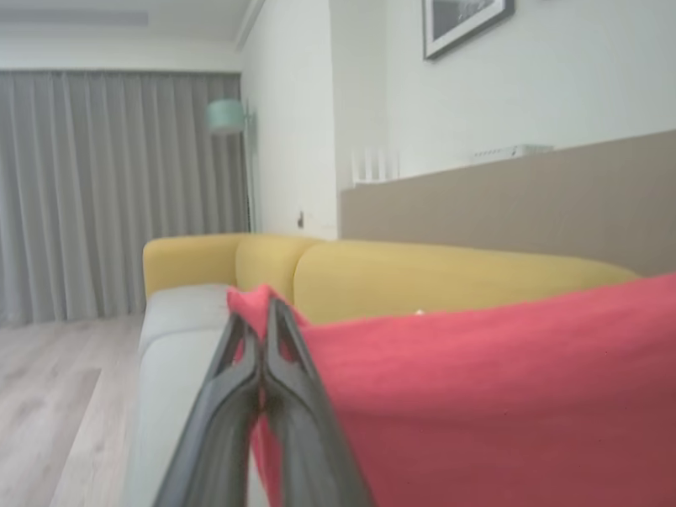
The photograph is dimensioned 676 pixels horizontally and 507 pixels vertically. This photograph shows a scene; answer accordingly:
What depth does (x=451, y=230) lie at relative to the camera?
1.31 meters

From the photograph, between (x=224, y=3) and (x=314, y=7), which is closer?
(x=314, y=7)

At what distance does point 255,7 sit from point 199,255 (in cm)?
185.8

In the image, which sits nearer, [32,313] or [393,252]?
[393,252]

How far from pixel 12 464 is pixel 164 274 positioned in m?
1.64

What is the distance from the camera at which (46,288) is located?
10.307 ft

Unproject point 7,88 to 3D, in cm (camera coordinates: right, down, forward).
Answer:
(-271.2, -139.3, 297.9)

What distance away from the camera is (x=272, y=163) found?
2967mm

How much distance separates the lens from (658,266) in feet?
2.64

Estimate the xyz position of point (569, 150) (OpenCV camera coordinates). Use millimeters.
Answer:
(471, -212, 951)

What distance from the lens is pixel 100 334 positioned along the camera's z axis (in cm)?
276.5

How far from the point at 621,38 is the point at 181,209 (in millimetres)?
3250

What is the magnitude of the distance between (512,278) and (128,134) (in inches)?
140.20

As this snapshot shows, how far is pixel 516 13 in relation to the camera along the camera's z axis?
4.586 ft

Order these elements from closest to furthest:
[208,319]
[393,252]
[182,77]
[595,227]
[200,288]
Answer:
[595,227] < [393,252] < [208,319] < [200,288] < [182,77]

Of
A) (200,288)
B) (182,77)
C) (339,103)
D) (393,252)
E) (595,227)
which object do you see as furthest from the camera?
(182,77)

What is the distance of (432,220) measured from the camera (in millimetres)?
1385

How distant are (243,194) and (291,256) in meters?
2.27

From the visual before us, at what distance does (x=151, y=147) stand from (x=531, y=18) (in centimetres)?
307.8

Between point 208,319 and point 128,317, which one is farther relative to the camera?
point 128,317

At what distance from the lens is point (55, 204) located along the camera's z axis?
3.15 meters

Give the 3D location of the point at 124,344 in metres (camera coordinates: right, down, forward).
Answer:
(-1.441, 0.616, 2.554)

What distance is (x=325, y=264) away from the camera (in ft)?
4.62
